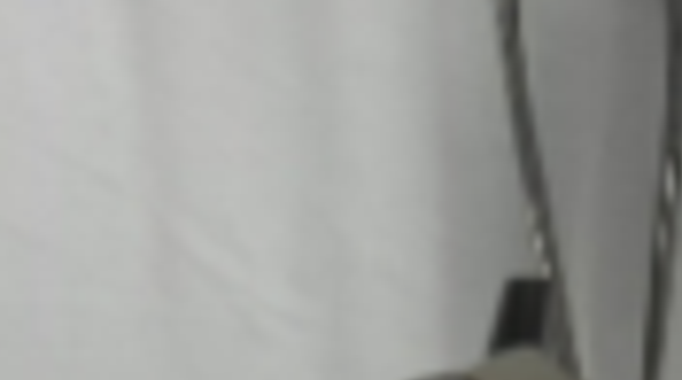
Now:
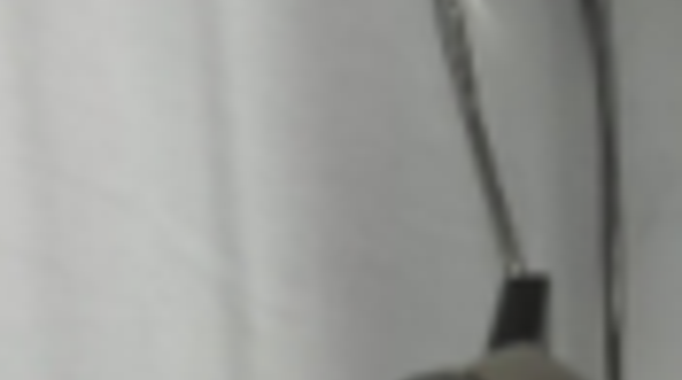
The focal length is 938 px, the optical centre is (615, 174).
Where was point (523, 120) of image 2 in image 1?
[571, 125]
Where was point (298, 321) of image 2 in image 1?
[315, 327]
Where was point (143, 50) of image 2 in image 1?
[149, 22]
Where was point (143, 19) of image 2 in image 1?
out of view
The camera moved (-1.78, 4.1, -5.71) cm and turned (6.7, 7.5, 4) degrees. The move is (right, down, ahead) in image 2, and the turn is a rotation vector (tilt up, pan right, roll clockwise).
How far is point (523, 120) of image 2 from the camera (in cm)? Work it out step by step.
In image 1: (571, 125)
Lens distortion: small
With the camera's turn undone = (571, 125) rotated by (-6.7, -7.5, -4) degrees = (447, 243)
Disparity in y = 243 − 120 = 123 px
Pixels from centre = 243 − 174 = 69 px
Depth = (focal length × move down − pixels from centre × move ahead) ÷ disparity = (938 × 4.1 − 69 × (-5.71)) ÷ 123 = (3845.8 − (-393.99)) ÷ 123 = 4239.79 ÷ 123 = 34.5 cm
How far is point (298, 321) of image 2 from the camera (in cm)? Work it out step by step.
In image 1: (315, 327)
Lens distortion: small
With the camera's turn undone = (315, 327) rotated by (-6.7, -7.5, -4) degrees = (178, 481)
Disparity in y = 481 − 321 = 160 px
Pixels from centre = 481 − 174 = 307 px
Depth = (focal length × move down − pixels from centre × move ahead) ÷ disparity = (938 × 4.1 − 307 × (-5.71)) ÷ 160 = (3845.8 − (-1752.97)) ÷ 160 = 5598.77 ÷ 160 = 35.0 cm
